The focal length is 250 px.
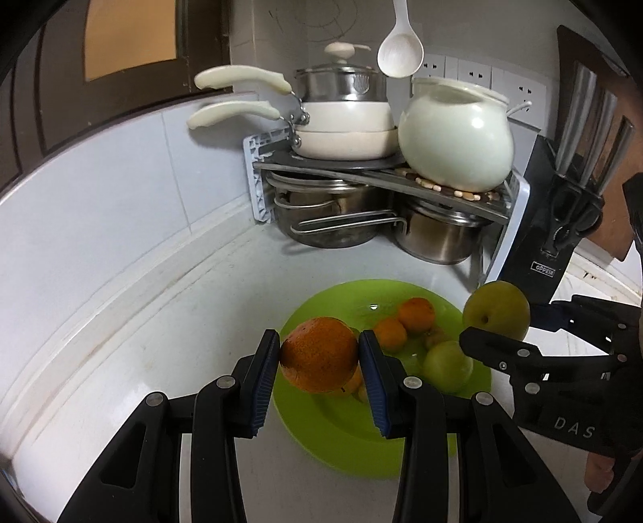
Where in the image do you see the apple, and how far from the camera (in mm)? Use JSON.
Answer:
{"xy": [496, 310], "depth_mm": 115}

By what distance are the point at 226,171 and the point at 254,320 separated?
0.820ft

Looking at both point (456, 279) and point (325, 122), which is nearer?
point (325, 122)

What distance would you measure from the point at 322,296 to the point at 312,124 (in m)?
0.228

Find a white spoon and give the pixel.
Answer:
[400,44]

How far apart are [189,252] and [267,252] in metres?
0.124

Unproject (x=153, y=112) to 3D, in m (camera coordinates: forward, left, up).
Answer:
(0.220, 0.218, 0.212)

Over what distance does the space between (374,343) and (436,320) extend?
18.9cm

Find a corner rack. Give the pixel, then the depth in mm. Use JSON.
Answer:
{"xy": [386, 173], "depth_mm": 289}

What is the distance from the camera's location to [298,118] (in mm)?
305

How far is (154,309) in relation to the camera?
0.957 feet

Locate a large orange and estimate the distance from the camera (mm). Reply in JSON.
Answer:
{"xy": [320, 354], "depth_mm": 105}

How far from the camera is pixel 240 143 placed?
36.2cm

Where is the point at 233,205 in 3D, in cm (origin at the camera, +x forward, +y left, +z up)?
(40.5, 14.9, 11.7)

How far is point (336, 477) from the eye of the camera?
14.8cm

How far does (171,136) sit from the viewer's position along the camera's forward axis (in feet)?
0.840

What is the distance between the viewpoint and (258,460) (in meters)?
0.160

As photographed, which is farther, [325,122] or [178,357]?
[325,122]

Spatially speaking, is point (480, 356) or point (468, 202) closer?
point (480, 356)

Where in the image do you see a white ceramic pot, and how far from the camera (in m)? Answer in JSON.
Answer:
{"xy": [456, 137], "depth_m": 0.196}

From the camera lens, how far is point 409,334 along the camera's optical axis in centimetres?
23.8

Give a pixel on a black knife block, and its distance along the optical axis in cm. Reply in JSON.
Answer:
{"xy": [519, 258], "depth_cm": 24.6}

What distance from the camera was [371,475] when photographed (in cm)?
13.4
